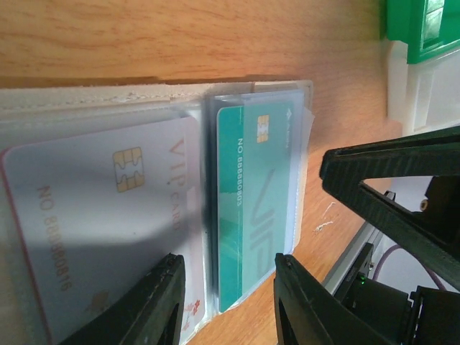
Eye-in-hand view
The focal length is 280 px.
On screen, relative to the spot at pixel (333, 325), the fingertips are higher.
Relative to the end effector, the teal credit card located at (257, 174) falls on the right.
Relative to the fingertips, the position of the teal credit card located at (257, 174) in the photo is higher.
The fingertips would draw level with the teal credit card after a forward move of 35 mm.
